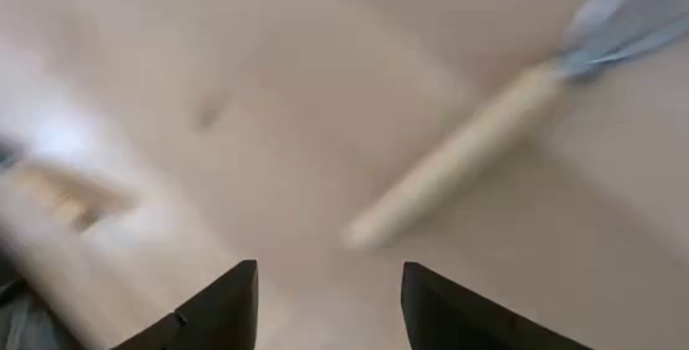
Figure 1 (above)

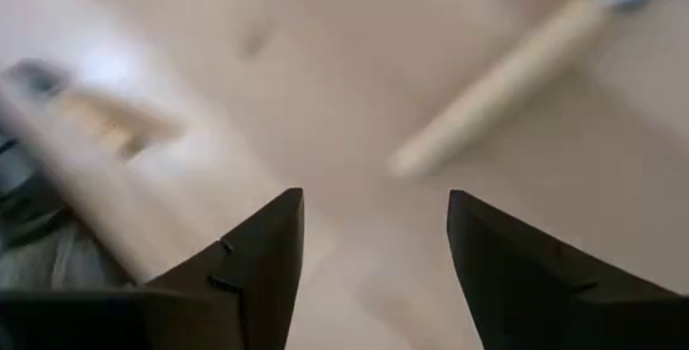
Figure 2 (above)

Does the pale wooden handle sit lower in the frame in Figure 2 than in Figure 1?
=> No
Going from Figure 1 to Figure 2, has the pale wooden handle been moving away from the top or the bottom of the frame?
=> The bottom
